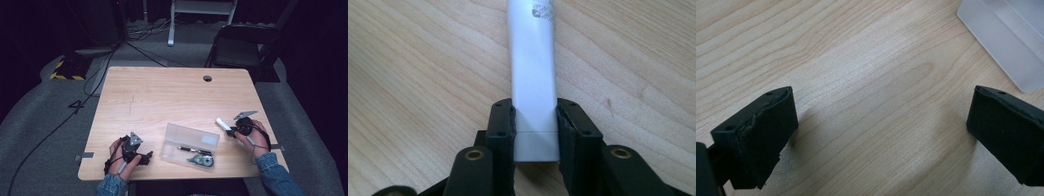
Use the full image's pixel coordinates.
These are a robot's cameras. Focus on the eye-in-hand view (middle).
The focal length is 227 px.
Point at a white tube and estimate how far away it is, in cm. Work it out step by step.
Location: (532, 65)
Endpoints: (512, 69), (555, 67)
Size in pixels = sqrt((555 - 512)^2 + (69 - 67)^2) = 43 px
True size ≈ 1.6 cm
Distance = focal length * true size / size in pixels = 227 * 1.6 / 43 = 8.4 cm
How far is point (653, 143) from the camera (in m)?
0.111
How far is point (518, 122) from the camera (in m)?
0.084
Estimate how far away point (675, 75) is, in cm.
12.0
